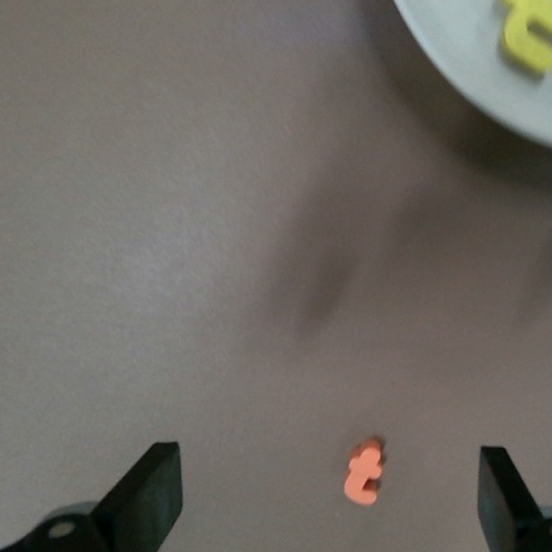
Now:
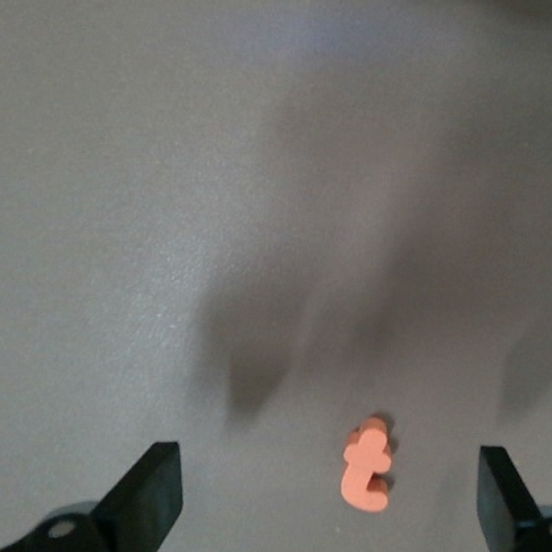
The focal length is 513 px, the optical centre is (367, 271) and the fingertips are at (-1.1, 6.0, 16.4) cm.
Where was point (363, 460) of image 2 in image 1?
[360, 459]
